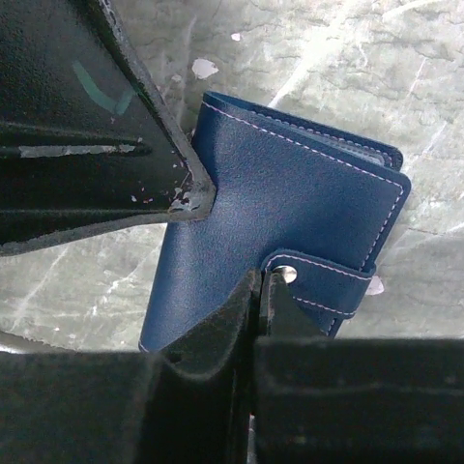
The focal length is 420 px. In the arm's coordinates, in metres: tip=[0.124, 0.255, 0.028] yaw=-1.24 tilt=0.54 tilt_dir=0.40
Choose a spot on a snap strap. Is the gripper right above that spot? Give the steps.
Snap strap: at (330, 284)
Where the gripper would land: (270, 256)
Gap right in the image ≈ 0.024 m
Gap up in the image ≈ -0.005 m
Image right, in the arm's axes = (cos(yaw), sin(yaw)) = (cos(-1.24), sin(-1.24)) = (0.325, -0.946)
Image up, in the arm's axes = (-sin(yaw), cos(yaw)) = (0.946, 0.325)
Move = gap right · image right + gap up · image up = 0.024 · (0.325, -0.946) + (-0.005) · (0.946, 0.325) = (0.003, -0.024) m
Goal = tip + move = (0.124, 0.255) + (0.003, -0.024) = (0.127, 0.231) m
Distance to move = √(0.003² + (-0.024)²) = 0.024 m
Lined up (within 0.02 m)? 0.024 ≥ 0.02, so no
